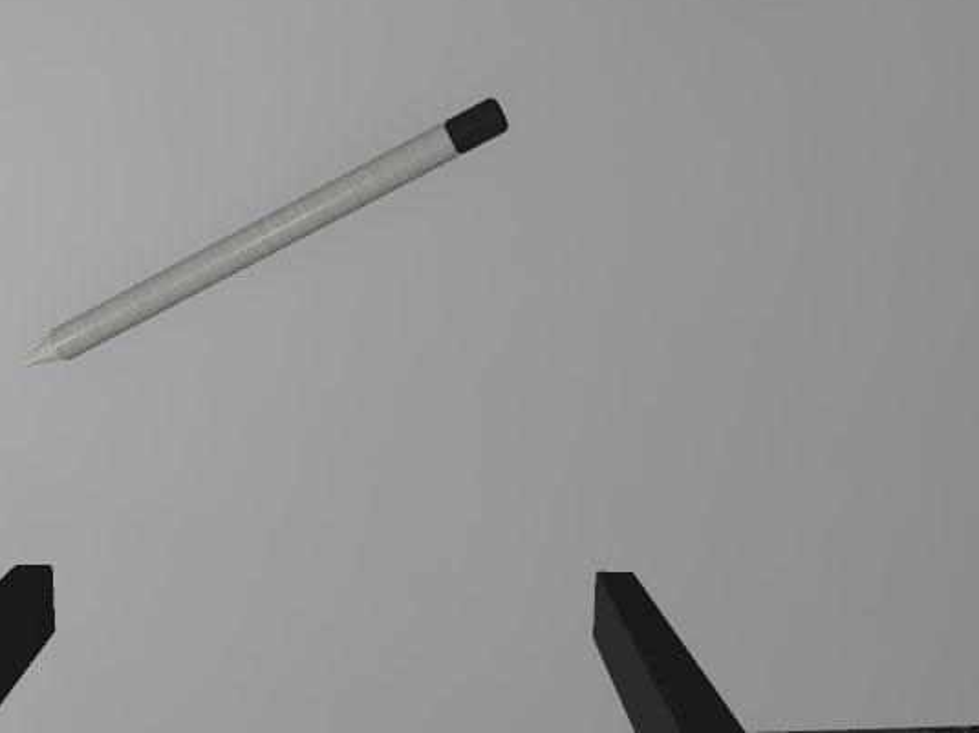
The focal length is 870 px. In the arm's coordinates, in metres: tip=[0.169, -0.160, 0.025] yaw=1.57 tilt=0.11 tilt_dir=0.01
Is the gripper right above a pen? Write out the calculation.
Pen: pixel (273, 233)
Going straight down, the gripper lands at: (350, 389)
Offset right in the picture ≈ -0.017 m
Offset up in the picture ≈ 0.043 m
Picture right, in the arm's axes = (cos(yaw), sin(yaw)) = (cos(1.57), sin(1.57)) = (0.001, 1.000)
Picture up, in the arm's axes = (-sin(yaw), cos(yaw)) = (-1.000, 0.001)
Move = offset right * picture right + offset up * picture up = -0.017 * (0.001, 1.000) + 0.043 * (-1.000, 0.001) = (-0.043, -0.017) m
Target = tip + move = (0.169, -0.160) + (-0.043, -0.017) = (0.126, -0.177) m
Distance to move = sqrt((-0.043)^2 + (-0.017)^2) = 0.046 m
Lined up (within 0.02 m)? 0.046 >= 0.02, so no
